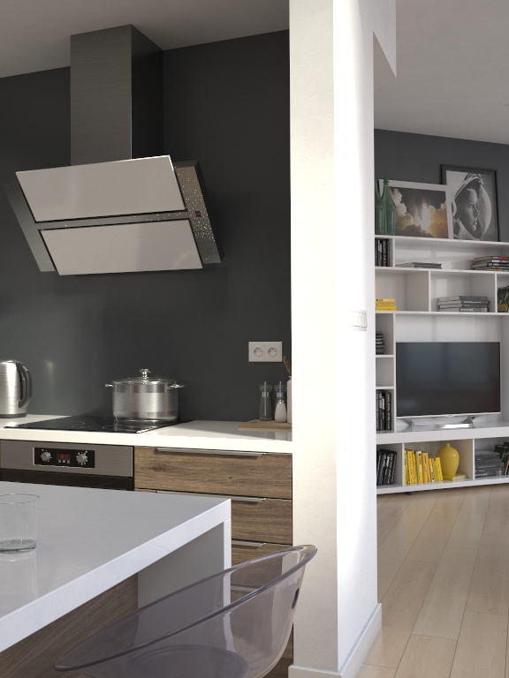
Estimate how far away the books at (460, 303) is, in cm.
671.1
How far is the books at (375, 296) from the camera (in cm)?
633.0
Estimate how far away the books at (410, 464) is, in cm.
631.0
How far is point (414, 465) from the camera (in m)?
6.304
